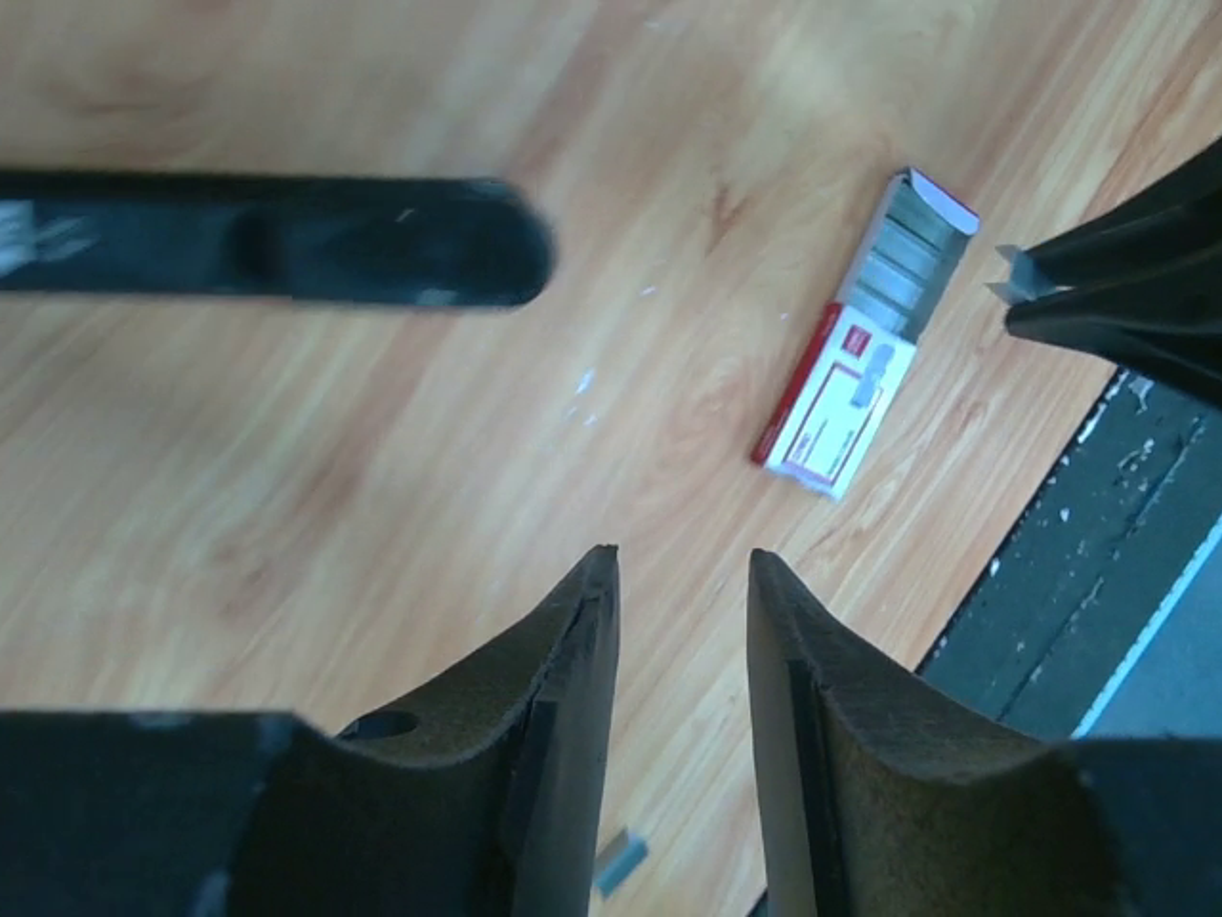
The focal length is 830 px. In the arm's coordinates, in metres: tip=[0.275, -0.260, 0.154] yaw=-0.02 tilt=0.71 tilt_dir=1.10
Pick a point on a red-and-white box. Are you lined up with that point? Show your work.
Red-and-white box: at (850, 371)
Where the gripper would land if lowered vertically: (532, 410)
Error right in the picture ~ 0.118 m
Error up in the picture ~ 0.009 m
Picture right, in the arm's axes = (cos(yaw), sin(yaw)) = (cos(-0.02), sin(-0.02)) = (1.000, -0.020)
Picture up, in the arm's axes = (-sin(yaw), cos(yaw)) = (0.020, 1.000)
Move = error right * picture right + error up * picture up = 0.118 * (1.000, -0.020) + 0.009 * (0.020, 1.000) = (0.118, 0.007) m
Goal = tip + move = (0.275, -0.260) + (0.118, 0.007) = (0.393, -0.253) m
Length of the move = sqrt(0.118**2 + 0.007**2) = 0.118 m
Lined up (within 0.02 m)? 0.118 >= 0.02, so no
